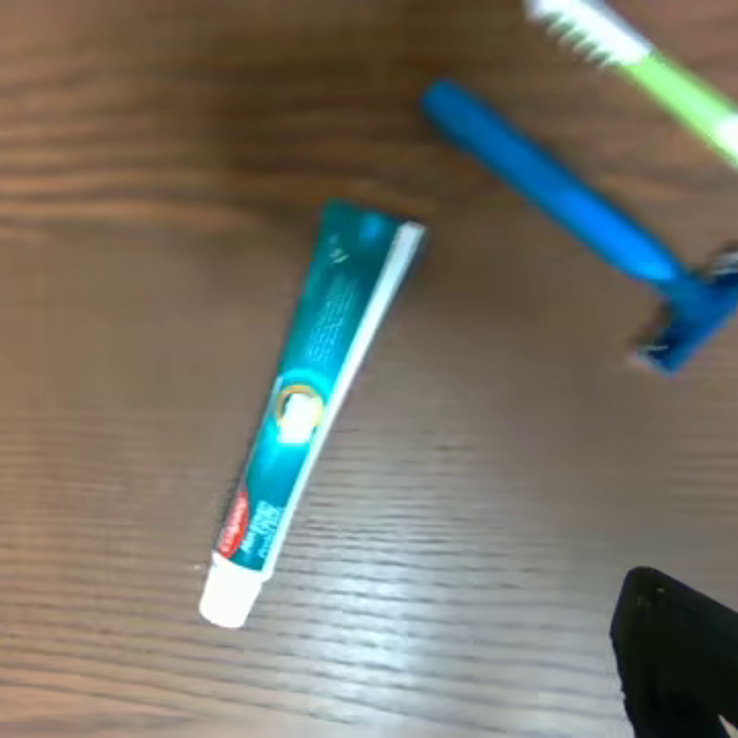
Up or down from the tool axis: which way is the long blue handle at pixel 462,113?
Up
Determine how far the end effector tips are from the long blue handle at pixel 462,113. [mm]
About 166mm
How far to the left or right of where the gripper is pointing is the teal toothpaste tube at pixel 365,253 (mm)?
Right 27mm
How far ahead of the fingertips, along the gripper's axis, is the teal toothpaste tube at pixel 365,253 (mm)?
About 138mm
